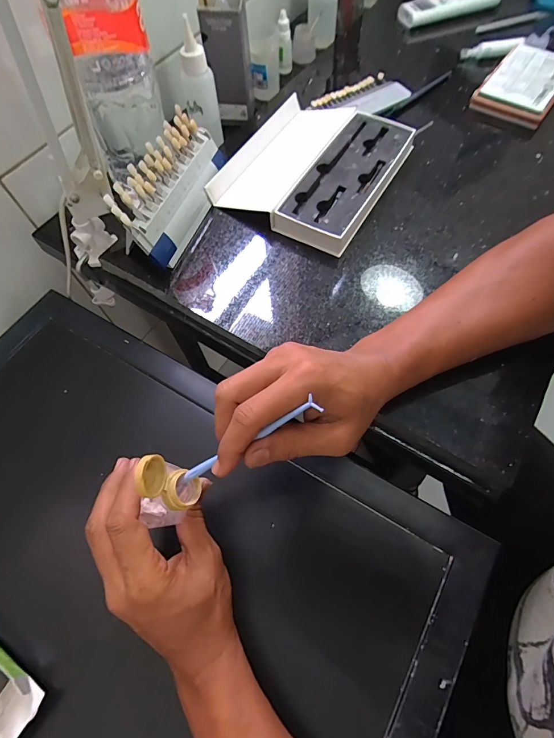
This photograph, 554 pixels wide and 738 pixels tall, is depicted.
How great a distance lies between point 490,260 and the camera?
32.9 cm

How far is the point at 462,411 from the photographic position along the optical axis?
0.534m

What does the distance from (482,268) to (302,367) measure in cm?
20.3

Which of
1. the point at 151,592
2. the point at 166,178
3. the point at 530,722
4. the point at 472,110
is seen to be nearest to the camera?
the point at 151,592

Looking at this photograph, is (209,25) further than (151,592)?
Yes

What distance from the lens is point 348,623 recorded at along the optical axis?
0.329m

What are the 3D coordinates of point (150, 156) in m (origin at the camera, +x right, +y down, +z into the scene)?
(-0.126, -0.213, 0.378)

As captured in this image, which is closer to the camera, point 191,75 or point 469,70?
point 191,75

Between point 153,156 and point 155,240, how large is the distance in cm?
8.2

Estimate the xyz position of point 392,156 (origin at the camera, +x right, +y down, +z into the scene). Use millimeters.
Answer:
(137, -251, 442)

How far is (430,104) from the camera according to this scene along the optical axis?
1.692 ft

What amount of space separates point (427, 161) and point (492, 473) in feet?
1.267

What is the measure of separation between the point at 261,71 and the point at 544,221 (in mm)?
449

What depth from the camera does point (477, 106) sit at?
0.498 metres

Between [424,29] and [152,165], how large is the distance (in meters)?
0.550

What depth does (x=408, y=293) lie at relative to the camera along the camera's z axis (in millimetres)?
384

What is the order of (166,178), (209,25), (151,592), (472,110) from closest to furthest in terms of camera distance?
(151,592) → (166,178) → (209,25) → (472,110)

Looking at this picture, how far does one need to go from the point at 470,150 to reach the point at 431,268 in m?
0.202

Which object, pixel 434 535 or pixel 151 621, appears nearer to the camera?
pixel 151 621

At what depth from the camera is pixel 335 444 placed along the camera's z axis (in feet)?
0.861

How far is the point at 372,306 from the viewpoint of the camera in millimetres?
382

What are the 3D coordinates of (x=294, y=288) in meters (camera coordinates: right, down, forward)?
(0.019, -0.085, 0.396)

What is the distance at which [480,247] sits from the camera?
402mm
